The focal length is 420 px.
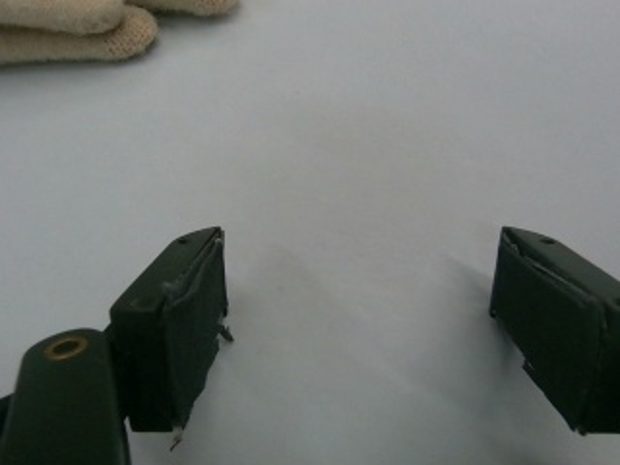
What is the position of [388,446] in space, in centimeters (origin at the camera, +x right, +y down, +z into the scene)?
(1.9, 5.2, 10.0)

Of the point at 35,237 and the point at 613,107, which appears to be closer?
the point at 35,237

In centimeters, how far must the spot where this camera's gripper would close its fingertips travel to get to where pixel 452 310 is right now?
2.8

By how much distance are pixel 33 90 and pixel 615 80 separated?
218mm

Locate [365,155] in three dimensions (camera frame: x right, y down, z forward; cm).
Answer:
(1.9, -2.6, 14.0)

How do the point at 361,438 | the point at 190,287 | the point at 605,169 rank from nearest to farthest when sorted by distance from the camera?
the point at 190,287
the point at 361,438
the point at 605,169

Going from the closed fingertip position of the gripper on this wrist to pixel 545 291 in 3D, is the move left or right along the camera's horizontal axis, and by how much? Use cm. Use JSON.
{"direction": "right", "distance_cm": 3.0}

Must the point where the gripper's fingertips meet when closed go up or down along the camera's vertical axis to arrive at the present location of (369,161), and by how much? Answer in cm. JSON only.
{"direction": "up", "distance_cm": 3.0}

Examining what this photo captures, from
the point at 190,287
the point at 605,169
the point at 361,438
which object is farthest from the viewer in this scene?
the point at 605,169

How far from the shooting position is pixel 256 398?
0.105m

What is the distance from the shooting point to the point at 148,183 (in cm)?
12.5

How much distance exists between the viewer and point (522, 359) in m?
0.094

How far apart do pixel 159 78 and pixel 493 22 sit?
0.445ft

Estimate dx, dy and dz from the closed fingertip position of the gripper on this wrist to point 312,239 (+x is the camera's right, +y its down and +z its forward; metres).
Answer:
(-0.012, -0.004, 0.012)

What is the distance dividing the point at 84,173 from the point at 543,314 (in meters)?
0.122

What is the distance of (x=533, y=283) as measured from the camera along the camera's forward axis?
3.12 inches

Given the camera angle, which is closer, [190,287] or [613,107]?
[190,287]

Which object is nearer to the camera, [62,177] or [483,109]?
[62,177]

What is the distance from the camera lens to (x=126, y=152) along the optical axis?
13.2 centimetres

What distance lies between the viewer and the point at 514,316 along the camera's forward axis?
0.086m

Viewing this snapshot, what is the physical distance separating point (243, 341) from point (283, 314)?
0.039ft

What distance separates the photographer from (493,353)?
95 mm

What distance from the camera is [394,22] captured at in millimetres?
172

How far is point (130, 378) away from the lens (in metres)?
0.065

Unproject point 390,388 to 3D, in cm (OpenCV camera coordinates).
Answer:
(2.0, 4.0, 10.6)

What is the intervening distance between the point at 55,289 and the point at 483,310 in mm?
102

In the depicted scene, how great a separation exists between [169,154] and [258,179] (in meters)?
0.028
